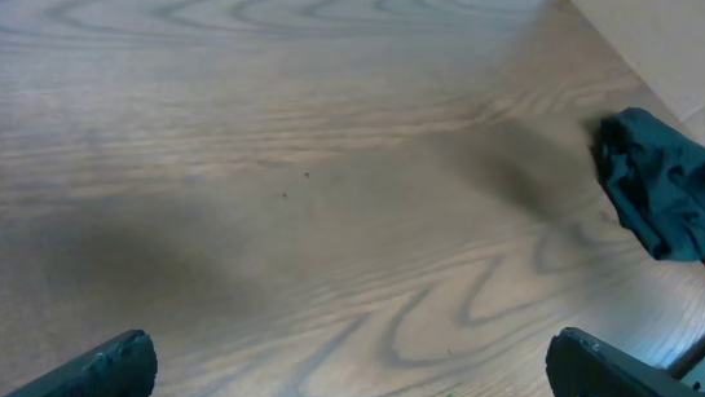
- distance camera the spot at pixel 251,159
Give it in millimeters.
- About 451 millimeters
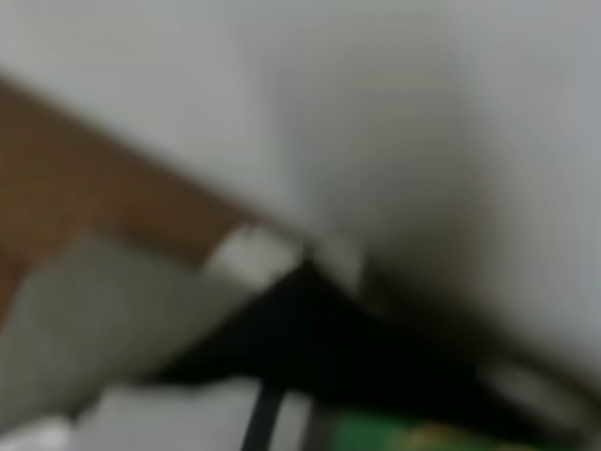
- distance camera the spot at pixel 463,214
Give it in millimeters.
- About 279 millimeters
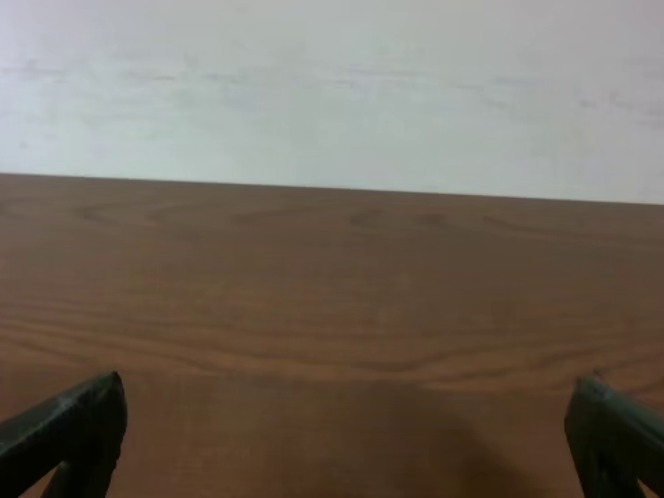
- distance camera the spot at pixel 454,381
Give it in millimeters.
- About 324 millimeters
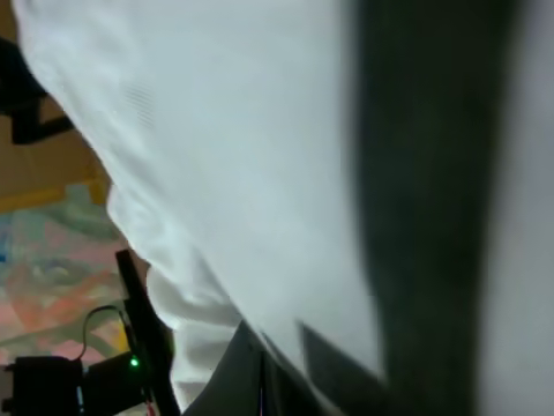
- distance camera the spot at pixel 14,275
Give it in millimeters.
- About 933 millimeters
